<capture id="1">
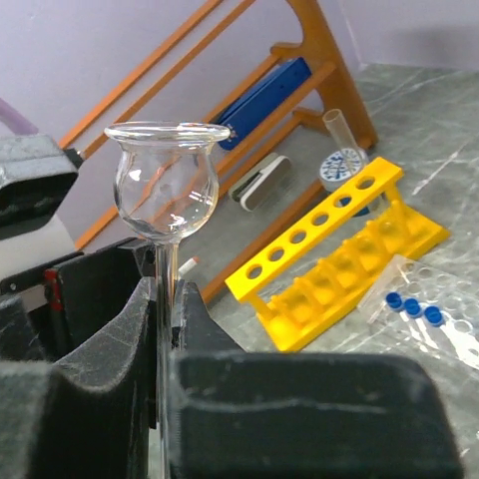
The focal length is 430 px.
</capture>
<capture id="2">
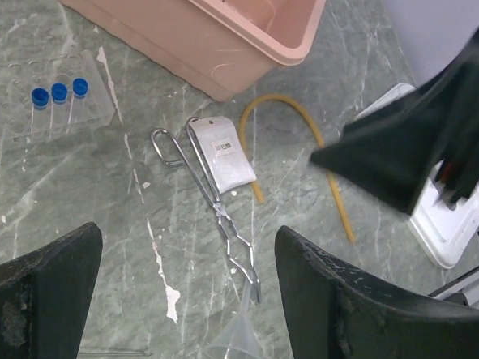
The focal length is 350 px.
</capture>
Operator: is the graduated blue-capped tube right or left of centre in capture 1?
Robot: right
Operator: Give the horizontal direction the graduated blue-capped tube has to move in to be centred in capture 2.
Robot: right
